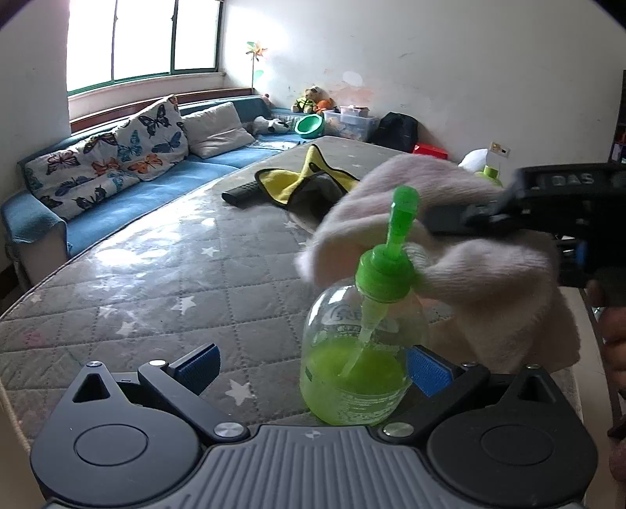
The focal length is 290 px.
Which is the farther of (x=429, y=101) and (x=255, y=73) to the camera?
(x=255, y=73)

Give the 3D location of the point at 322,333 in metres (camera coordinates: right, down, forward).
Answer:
(0.005, 0.035, 0.165)

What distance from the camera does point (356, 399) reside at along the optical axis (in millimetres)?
162

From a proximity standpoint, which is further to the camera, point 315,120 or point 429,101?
point 315,120

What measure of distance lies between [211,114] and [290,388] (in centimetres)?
225.2

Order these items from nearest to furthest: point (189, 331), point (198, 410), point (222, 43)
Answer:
point (198, 410) → point (189, 331) → point (222, 43)

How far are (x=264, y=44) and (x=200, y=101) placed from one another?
0.972 m

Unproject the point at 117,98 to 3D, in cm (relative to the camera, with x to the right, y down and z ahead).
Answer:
(-169.3, -149.6, 172.5)

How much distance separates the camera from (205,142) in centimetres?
186.5

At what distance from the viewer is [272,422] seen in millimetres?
210

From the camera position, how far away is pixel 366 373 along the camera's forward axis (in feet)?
0.501

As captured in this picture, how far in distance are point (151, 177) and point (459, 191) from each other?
1.798 metres

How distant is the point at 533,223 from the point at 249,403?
24.0cm

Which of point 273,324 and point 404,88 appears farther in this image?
point 404,88

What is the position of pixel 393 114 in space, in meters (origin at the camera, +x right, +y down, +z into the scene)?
(0.654, -1.299, 2.066)

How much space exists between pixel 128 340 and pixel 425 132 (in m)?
2.502

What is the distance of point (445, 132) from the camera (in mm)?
2017

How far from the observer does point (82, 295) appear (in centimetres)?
28.8

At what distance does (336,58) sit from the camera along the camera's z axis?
6.853ft

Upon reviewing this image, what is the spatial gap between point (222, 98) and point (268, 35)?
82.8 cm

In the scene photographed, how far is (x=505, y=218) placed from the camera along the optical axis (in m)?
0.131

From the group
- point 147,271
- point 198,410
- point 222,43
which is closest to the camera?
point 198,410

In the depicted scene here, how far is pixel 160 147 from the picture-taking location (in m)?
1.598
